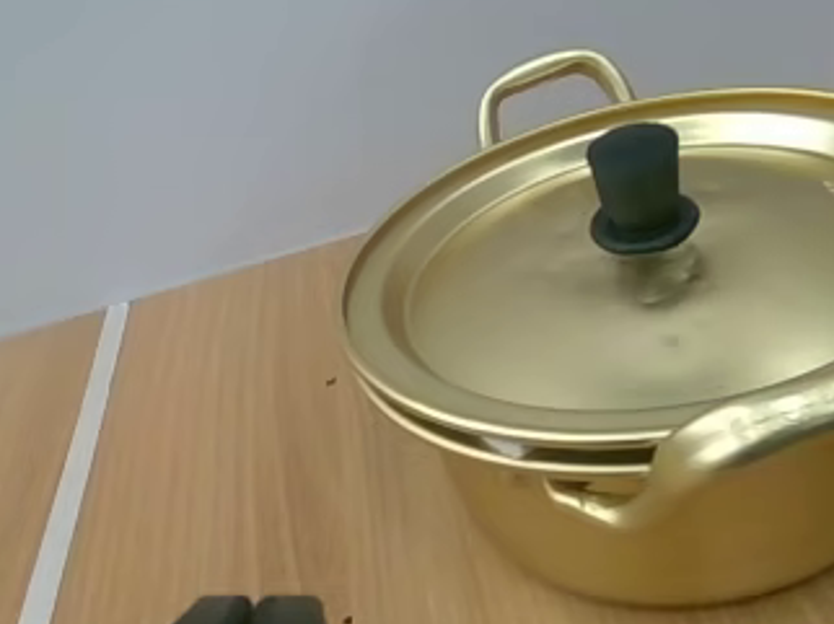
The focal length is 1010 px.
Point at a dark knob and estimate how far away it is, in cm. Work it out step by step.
Position in the image: (643, 218)
Endpoints: (641, 122), (646, 252)
Apparent size = sqrt((646 - 641)^2 + (252 - 122)^2) = 130 px
True size: about 3.2 cm
Distance from the camera = focal length * true size / apparent size = 1010 * 3.2 / 130 = 24.9 cm
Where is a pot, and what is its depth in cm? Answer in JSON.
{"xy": [672, 324], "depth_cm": 23.3}
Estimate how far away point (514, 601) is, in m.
0.277
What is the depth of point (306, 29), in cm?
42.6
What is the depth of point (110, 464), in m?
0.389
